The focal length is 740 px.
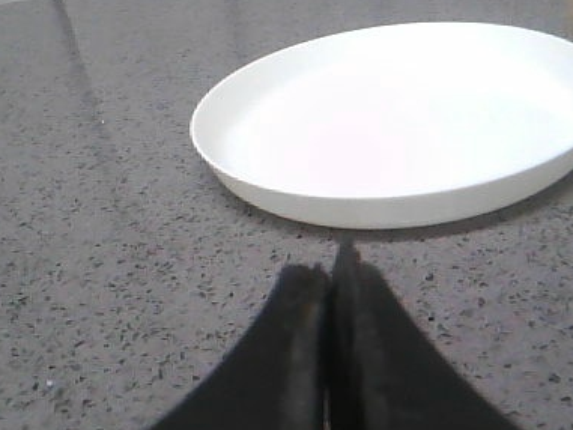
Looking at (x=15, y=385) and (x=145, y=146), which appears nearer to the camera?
(x=15, y=385)

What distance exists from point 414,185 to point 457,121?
0.200ft

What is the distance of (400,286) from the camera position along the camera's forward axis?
24.3 cm

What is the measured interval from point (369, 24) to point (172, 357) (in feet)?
1.061

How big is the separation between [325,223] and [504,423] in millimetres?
197

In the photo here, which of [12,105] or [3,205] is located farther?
[12,105]

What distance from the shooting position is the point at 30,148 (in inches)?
15.47

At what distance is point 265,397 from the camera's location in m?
0.080

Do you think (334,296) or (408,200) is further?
(408,200)

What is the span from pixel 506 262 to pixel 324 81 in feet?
0.598

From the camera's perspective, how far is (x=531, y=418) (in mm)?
188

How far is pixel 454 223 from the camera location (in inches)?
10.59

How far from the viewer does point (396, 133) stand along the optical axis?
0.336 meters

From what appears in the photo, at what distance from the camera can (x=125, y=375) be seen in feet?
0.750

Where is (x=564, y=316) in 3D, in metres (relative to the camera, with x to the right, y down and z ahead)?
(0.082, 0.030, 0.217)

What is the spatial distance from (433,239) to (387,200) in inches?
0.92

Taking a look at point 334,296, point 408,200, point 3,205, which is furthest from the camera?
point 3,205

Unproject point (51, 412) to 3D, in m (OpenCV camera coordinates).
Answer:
(-0.066, 0.055, 0.221)

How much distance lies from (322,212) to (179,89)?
19.9cm

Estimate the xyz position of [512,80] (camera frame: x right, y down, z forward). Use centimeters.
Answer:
(11.2, -6.7, 35.8)

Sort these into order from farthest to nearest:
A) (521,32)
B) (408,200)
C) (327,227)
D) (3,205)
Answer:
(521,32) → (3,205) → (327,227) → (408,200)

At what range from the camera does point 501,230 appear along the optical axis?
0.259m

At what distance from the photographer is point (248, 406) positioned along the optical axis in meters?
0.078
